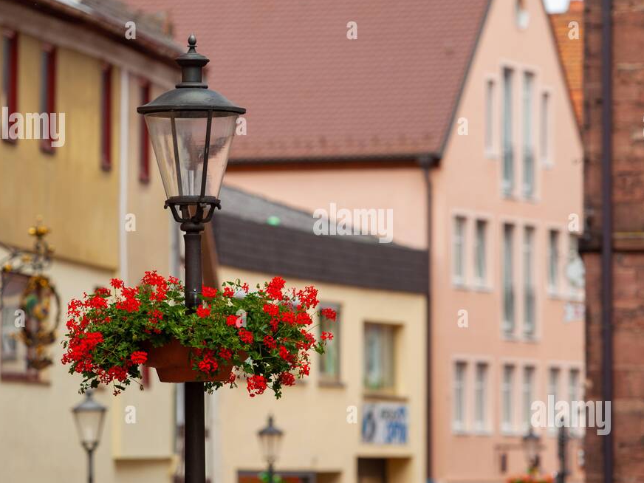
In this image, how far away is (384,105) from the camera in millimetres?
48478

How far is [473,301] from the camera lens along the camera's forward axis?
48544 mm

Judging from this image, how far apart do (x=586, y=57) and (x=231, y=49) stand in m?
29.9

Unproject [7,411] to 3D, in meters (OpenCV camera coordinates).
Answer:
(-4.14, 2.24, 29.25)

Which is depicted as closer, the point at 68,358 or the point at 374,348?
the point at 68,358

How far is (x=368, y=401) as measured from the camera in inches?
1719

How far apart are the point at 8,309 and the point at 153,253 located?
573 cm

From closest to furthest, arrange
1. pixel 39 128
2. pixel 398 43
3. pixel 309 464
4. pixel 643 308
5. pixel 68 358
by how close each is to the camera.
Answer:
1. pixel 68 358
2. pixel 643 308
3. pixel 39 128
4. pixel 309 464
5. pixel 398 43

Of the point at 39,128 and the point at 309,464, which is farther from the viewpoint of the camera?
the point at 309,464

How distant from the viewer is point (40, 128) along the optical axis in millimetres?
30710

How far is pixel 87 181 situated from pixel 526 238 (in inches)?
837

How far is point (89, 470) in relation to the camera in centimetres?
2887

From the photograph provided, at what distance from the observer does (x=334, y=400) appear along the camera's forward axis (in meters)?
42.4

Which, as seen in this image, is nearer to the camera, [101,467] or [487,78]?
[101,467]

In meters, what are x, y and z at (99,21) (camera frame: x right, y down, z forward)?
(-3.18, -3.13, 31.73)

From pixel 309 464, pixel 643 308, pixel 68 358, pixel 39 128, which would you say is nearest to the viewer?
pixel 68 358

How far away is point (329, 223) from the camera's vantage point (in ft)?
149

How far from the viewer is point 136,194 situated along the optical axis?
3414 cm

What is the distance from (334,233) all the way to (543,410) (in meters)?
9.12

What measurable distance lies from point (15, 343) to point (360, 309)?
14.8 m

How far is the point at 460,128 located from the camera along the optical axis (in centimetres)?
4861

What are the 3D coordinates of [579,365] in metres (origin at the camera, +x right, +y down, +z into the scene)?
(6.28, 3.04, 54.05)

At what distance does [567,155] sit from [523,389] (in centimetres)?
634
